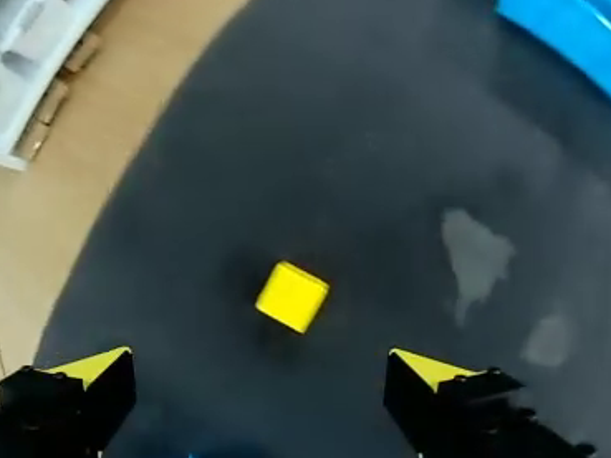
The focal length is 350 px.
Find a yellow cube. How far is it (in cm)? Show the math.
Pixel: (292, 298)
Endpoints: (267, 283), (317, 310)
Apparent size = sqrt((317 - 267)**2 + (310 - 283)**2) = 57 px
True size ~ 3.5 cm
Distance from the camera = focal length * true size / apparent size = 350 * 3.5 / 57 = 21.5 cm
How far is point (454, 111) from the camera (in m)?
0.213
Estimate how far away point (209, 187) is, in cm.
24.6
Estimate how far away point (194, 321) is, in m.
0.241
